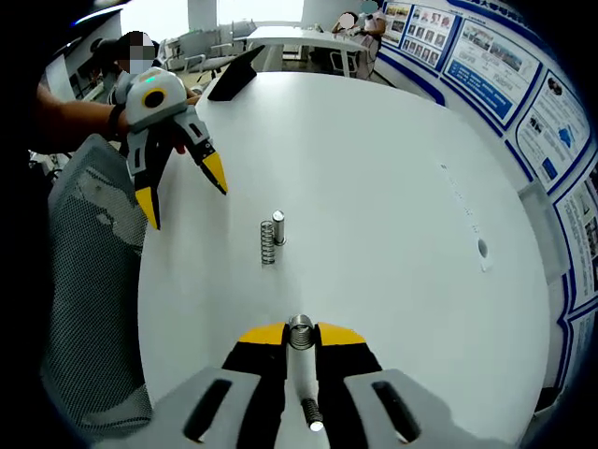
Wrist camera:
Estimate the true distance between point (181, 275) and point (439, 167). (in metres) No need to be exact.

~0.53m

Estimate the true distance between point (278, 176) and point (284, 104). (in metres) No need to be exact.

~0.24m

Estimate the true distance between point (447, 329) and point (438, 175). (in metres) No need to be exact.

~0.31m

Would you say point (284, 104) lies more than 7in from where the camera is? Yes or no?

Yes

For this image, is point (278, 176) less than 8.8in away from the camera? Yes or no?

No

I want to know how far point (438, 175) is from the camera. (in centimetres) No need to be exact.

~34cm

